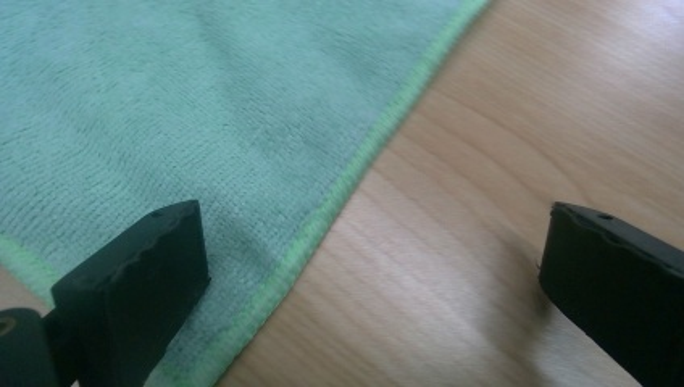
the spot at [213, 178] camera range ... 10.9 cm
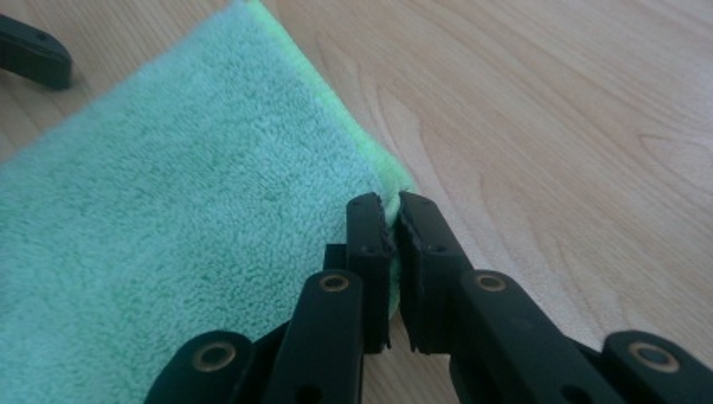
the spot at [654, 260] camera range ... 10.9 cm
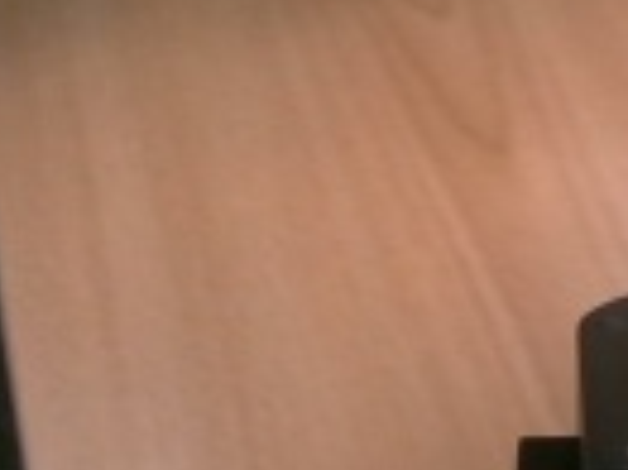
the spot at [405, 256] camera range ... 19.9 cm
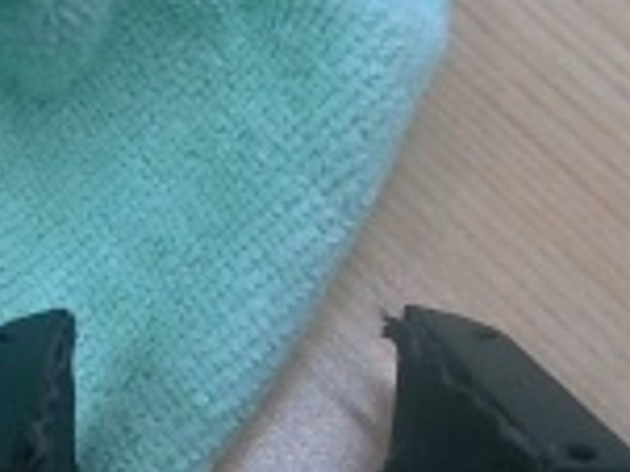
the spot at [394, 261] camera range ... 12.5 cm
